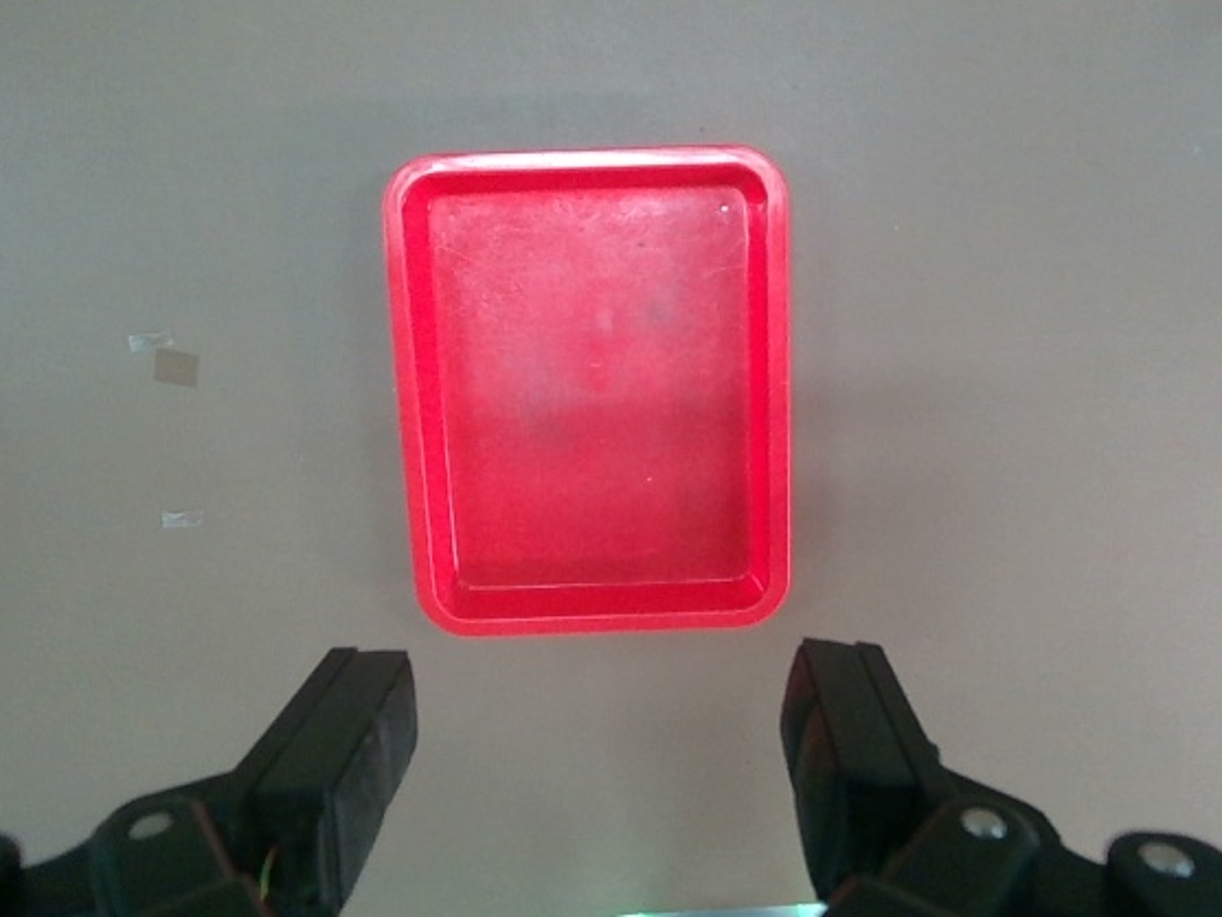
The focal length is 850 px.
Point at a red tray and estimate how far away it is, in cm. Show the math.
Location: (591, 301)
Edge pixels: (583, 152), (601, 630)
Apparent size = sqrt((601 - 583)^2 + (630 - 152)^2) = 478 px
True size ≈ 33.0 cm
Depth = focal length * true size / apparent size = 850 * 33.0 / 478 = 58.7 cm
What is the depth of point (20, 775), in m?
0.653
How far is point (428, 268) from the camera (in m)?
0.582
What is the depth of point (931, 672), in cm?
64.5
